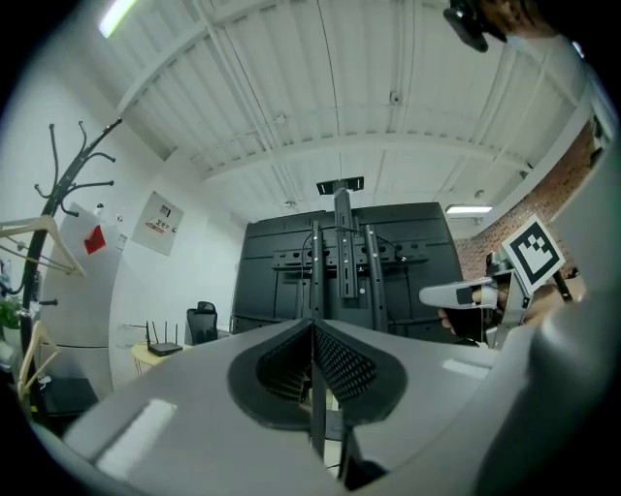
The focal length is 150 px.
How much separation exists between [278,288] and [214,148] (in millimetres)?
1977

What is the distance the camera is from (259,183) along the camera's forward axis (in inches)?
82.92

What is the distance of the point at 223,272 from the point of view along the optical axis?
2.236 metres

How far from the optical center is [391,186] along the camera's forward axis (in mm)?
2086

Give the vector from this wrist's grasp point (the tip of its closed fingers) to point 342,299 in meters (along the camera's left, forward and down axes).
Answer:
(-0.121, 0.449, 0.154)

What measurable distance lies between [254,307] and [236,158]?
1.926 meters

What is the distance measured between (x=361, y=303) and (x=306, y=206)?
2.379 m

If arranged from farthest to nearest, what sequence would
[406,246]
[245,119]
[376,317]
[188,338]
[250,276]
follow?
1. [188,338]
2. [245,119]
3. [250,276]
4. [406,246]
5. [376,317]

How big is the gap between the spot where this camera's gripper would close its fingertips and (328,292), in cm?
49.9

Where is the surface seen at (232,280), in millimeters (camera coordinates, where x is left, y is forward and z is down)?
(1401, 2440, 589)

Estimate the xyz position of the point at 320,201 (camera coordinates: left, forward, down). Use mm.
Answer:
(-192, 2507, -833)

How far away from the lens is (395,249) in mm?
519

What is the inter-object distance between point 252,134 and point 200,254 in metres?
1.669

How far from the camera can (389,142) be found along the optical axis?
4.141 ft

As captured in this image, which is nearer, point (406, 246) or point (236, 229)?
point (406, 246)

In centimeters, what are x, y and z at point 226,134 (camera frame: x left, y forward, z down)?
(97.1, 131.4, -133.5)

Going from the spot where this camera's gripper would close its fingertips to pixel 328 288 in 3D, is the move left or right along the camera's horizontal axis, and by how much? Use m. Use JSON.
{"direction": "right", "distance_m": 0.069}

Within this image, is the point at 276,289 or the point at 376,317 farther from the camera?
the point at 276,289

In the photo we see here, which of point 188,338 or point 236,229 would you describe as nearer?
point 188,338

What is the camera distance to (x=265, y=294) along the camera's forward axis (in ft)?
2.272

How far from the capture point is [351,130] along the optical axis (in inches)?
52.36

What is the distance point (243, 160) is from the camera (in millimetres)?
1644

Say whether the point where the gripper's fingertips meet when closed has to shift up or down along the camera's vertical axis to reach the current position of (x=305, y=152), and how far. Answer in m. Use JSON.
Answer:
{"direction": "up", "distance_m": 1.129}

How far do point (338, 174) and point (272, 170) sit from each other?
0.940 metres

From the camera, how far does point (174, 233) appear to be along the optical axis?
133.5cm

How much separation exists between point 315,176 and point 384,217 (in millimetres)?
1616

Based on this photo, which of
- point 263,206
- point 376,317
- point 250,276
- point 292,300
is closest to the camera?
point 376,317
